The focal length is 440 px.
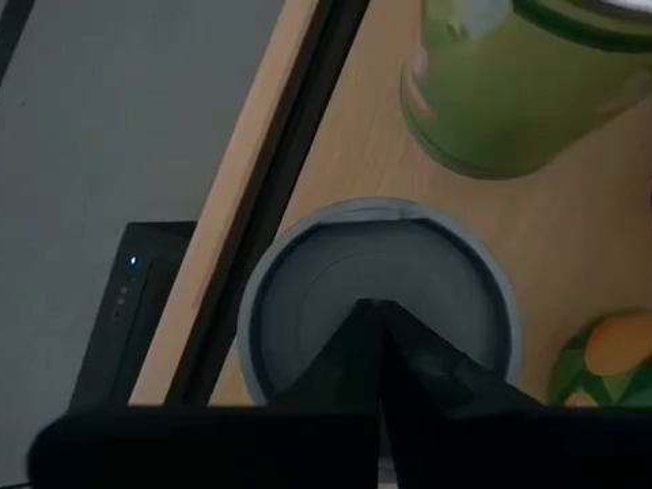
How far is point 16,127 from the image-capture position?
116.5 centimetres

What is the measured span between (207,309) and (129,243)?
46.0 cm

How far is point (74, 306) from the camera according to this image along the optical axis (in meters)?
1.110

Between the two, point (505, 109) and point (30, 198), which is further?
point (30, 198)

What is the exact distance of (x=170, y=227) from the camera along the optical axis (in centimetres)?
60.0

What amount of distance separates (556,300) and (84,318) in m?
1.182

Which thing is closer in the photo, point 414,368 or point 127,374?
point 414,368

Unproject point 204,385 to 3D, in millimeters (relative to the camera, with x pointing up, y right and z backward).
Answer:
(-54, -47, -171)

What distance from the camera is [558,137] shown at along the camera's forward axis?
11.4cm

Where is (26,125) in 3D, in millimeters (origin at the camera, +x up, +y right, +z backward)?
(307, -772, -1162)

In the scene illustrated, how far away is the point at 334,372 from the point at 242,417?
3.5cm

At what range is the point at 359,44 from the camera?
0.159 metres

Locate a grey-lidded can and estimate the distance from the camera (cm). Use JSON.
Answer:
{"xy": [372, 258], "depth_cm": 11.0}

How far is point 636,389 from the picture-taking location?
10.8 centimetres

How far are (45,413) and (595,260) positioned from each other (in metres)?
1.295

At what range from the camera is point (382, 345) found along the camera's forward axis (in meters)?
0.082

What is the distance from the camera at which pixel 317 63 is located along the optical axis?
17.2 centimetres

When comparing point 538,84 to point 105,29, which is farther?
point 105,29
